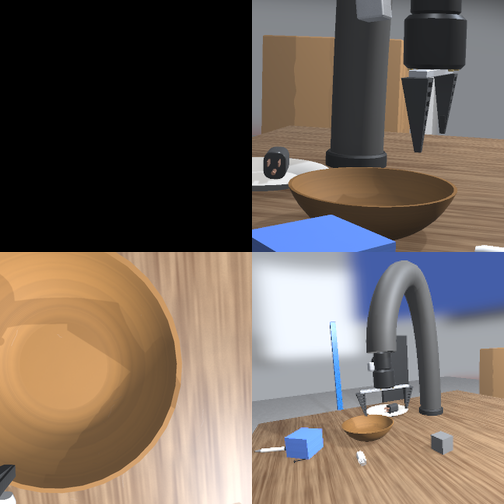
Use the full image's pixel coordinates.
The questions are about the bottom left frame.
From where this photo was taken, how far away is the bowl at pixel [56, 366]?
A. 118 millimetres B. 179 millimetres C. 273 millimetres

B

distance camera the surface at [196, 324]
A. 131 millimetres B. 186 millimetres

B

Depth estimate for the surface at [219, 453], please.
A. 200 millimetres B. 123 millimetres C. 325 millimetres D. 529 millimetres

A

What's the distance from my viewpoint to the surface at [242, 409]?
A. 105 millimetres B. 197 millimetres C. 57 millimetres D. 30 millimetres

B

Give me the depth of the surface at [9, 292].
A. 289 millimetres B. 157 millimetres C. 85 millimetres

B

Please tell me the depth of the surface at [153, 309] as seen from the camera.
A. 579 millimetres B. 293 millimetres C. 149 millimetres

C

what's the real distance the surface at [219, 453] to the bowl at pixel [56, 366]
A. 80 millimetres B. 140 millimetres C. 46 millimetres D. 244 millimetres

B

the depth at the surface at [245, 303]?
A. 187 millimetres B. 334 millimetres

A

